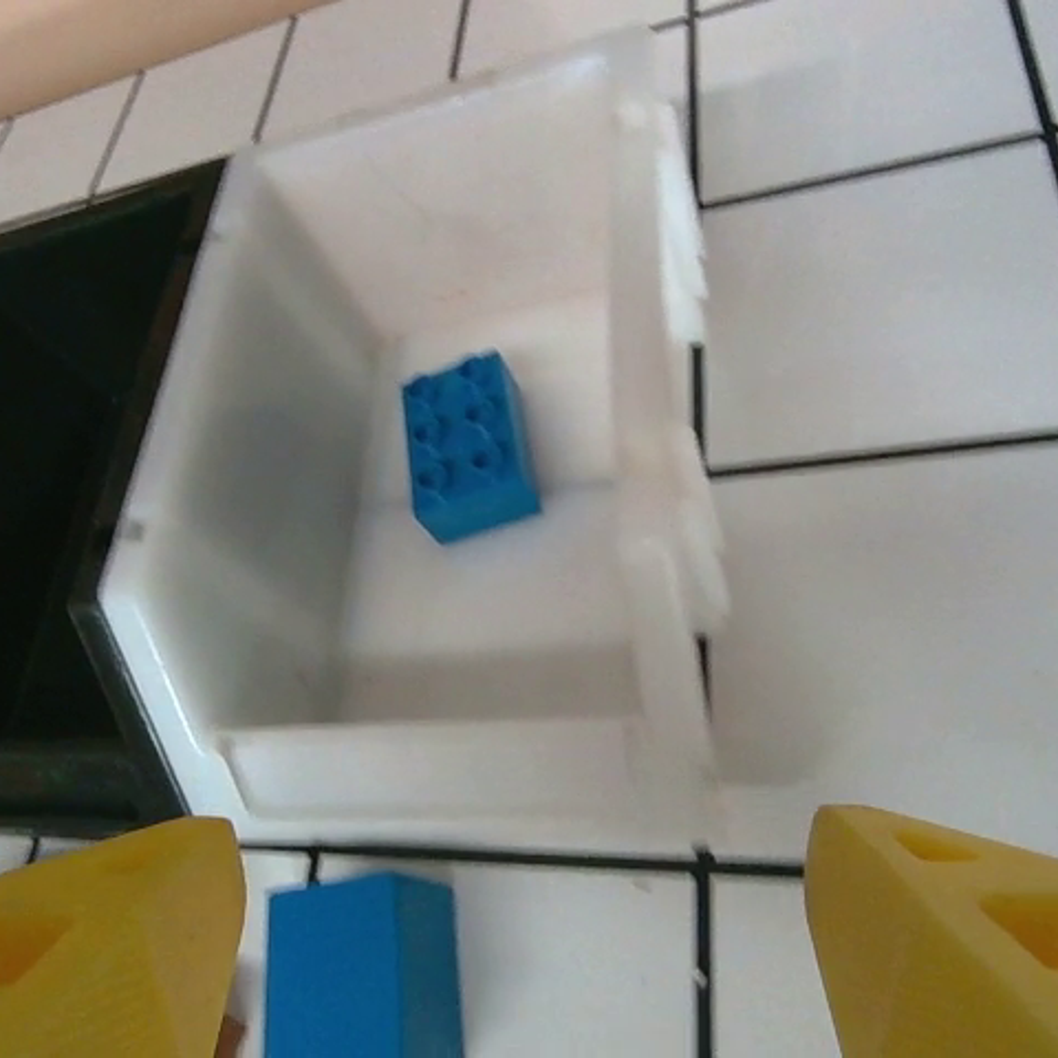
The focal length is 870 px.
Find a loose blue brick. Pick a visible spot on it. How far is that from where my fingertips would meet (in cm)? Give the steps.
Where the fingertips would meet: at (518, 859), depth: about 9.3 cm
Loose blue brick: at (360, 968), depth: about 17.6 cm
Forward = object depth - fingertip depth = 17.6 - 9.3 = 8.3 cm
Right of the fingertips: about -3.0 cm
Down from the fingertips: about 5.3 cm
Distance = sqrt(forward^2 + right^2 + down^2) = sqrt(8.3^2 + (-3.0)^2 + 5.3^2) = 10.3 cm
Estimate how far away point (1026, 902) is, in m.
0.069
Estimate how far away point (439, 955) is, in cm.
19.3
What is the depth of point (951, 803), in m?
0.179
